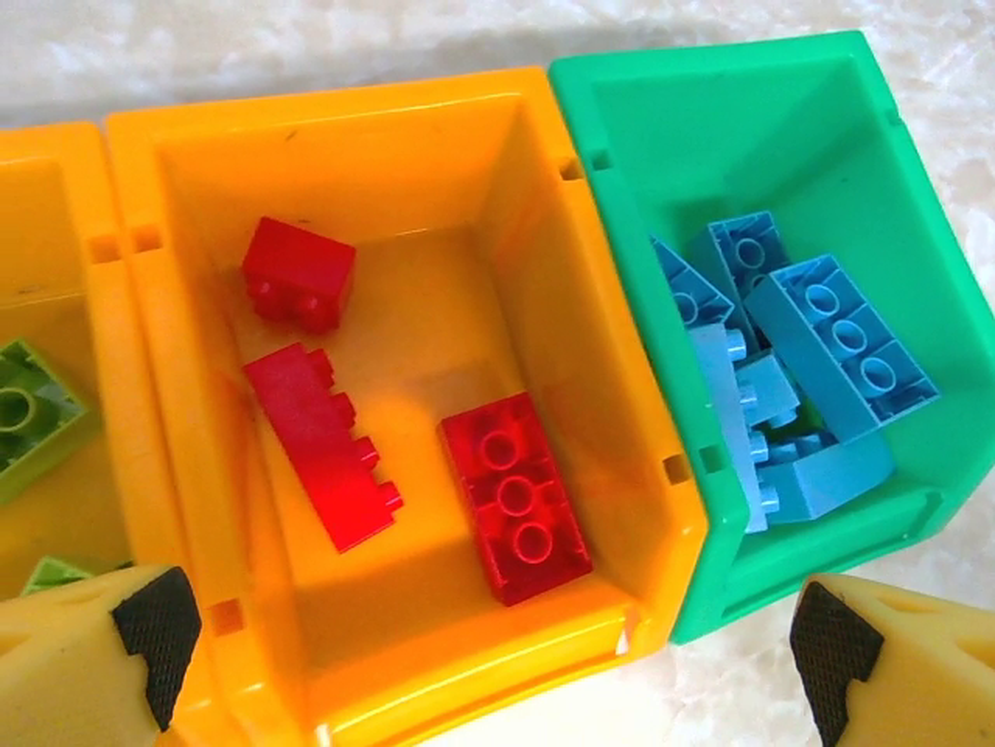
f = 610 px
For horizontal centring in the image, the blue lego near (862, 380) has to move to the left.
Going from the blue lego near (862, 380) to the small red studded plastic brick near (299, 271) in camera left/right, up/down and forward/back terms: 188 millimeters left, 35 millimeters up and 12 millimeters back.
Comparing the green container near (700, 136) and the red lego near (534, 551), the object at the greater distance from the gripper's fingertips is the green container.
